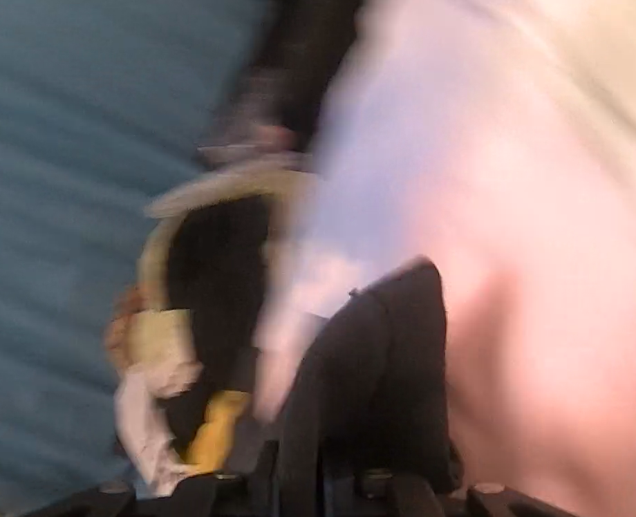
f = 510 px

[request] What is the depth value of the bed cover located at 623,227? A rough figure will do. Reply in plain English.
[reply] About 199 millimeters from the camera.
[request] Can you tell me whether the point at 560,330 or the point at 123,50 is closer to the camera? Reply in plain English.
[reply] I'd say the point at 560,330.
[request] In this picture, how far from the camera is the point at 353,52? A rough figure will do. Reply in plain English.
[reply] 772 millimeters from the camera.
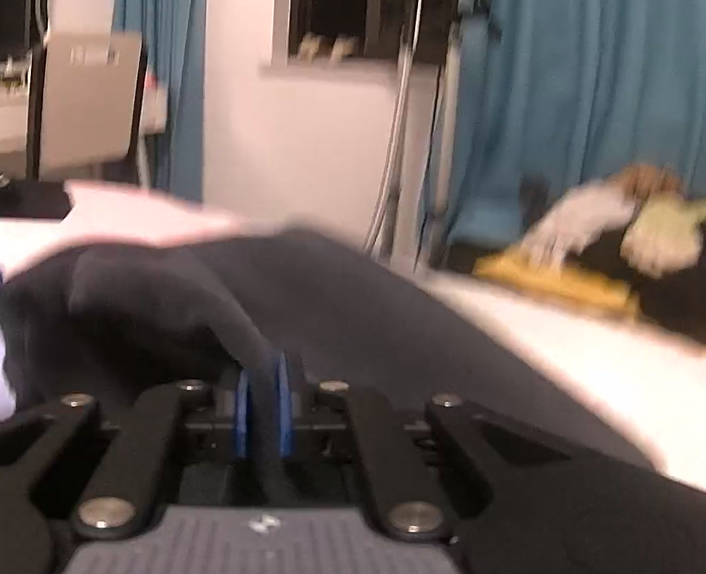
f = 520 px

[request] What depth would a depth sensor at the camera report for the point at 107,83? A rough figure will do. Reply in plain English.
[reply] The depth is 1151 millimeters.
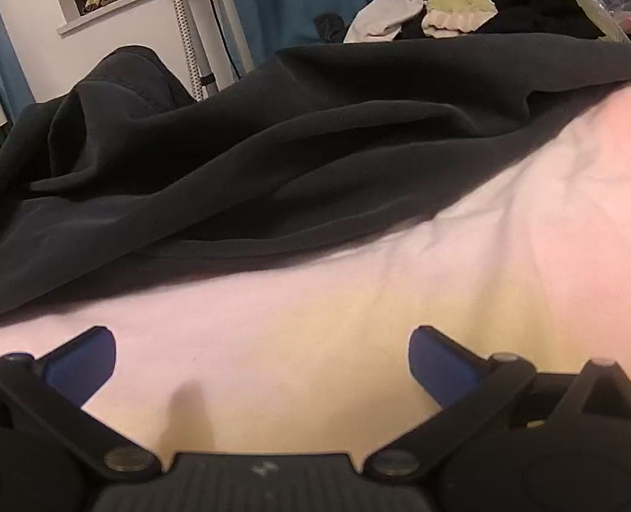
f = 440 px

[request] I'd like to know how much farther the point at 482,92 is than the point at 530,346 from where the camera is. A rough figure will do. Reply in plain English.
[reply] About 104 millimeters.
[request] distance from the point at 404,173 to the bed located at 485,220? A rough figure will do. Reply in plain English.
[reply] Around 52 millimeters.
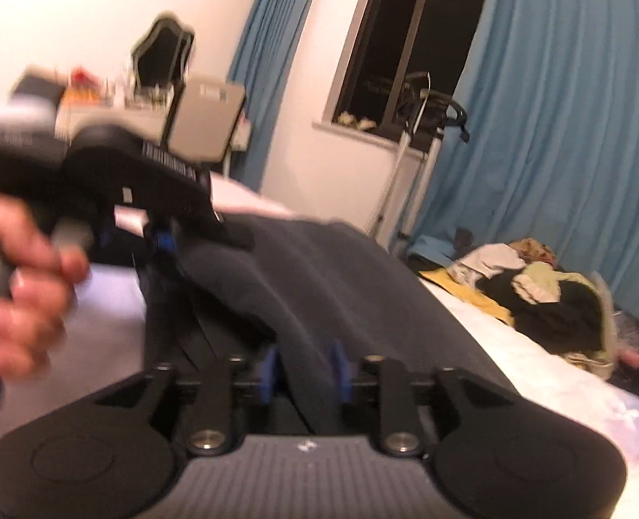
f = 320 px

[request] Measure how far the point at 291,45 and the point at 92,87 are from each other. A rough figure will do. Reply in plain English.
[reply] Roughly 1160 millimeters.
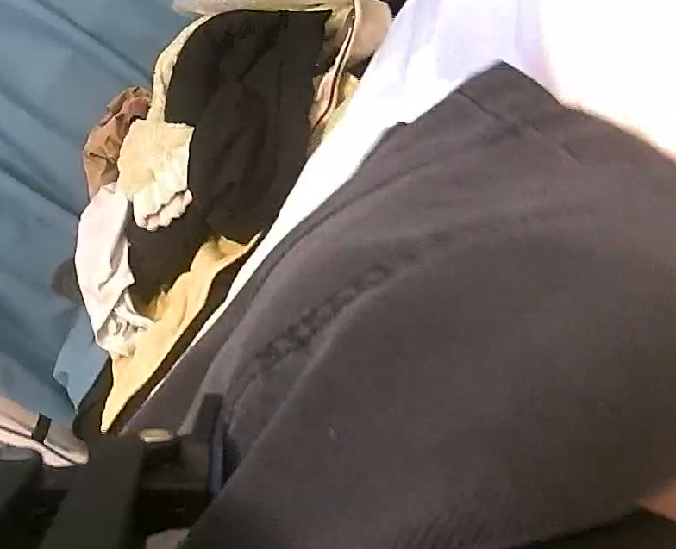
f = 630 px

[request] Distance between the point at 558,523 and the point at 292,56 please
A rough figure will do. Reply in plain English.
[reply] Roughly 927 millimeters in a straight line.
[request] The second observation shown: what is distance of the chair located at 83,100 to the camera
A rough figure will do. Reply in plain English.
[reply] Looks like 1107 millimeters.
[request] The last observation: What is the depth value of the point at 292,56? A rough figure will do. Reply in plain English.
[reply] 919 millimeters.
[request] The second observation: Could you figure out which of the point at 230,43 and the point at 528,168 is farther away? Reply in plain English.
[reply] The point at 230,43 is the farther one.
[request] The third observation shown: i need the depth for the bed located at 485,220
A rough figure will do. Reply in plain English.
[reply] Close to 233 millimeters.
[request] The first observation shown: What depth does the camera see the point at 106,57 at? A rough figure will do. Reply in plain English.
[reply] It's roughly 1302 millimeters from the lens.
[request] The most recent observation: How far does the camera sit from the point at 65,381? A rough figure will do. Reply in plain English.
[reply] The point at 65,381 sits about 1223 millimeters away.
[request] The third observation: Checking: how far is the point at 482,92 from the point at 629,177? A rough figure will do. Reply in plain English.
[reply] ~112 millimeters
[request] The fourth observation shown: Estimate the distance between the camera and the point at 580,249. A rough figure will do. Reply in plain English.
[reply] The depth is 1125 millimeters.
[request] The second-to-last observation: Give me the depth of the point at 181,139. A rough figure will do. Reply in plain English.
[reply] 1135 millimeters.
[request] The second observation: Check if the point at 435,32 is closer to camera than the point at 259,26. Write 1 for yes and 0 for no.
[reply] 1
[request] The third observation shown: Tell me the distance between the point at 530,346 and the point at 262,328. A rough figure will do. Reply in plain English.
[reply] It comes to 120 millimeters.
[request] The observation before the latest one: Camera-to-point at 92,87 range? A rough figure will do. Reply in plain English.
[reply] Looks like 958 millimeters.
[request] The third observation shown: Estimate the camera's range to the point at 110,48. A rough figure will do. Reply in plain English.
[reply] Estimated at 1397 millimeters.
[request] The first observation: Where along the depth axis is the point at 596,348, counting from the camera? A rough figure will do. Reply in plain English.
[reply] Maybe 197 millimeters.
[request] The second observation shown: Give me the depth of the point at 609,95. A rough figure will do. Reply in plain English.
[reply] 1257 millimeters, roughly.
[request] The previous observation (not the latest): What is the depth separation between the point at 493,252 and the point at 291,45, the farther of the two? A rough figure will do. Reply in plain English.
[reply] It's 557 millimeters deeper.
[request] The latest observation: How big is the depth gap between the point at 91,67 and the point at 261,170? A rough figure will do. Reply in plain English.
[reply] Around 379 millimeters, I think.
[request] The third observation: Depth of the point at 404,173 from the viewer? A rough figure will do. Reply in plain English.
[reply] I'd say 247 millimeters.
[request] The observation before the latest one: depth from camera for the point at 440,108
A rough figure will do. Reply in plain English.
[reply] Its depth is about 1094 millimeters.
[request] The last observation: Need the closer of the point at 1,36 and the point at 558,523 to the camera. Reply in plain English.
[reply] The point at 558,523, I think.
